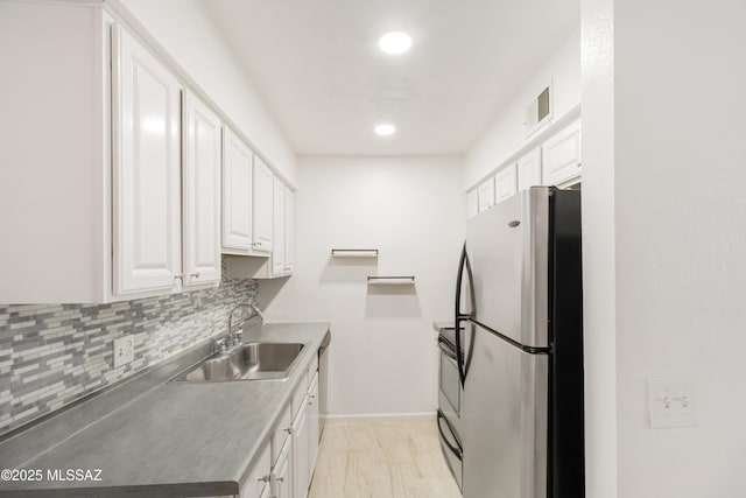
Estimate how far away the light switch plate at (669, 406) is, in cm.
90.1
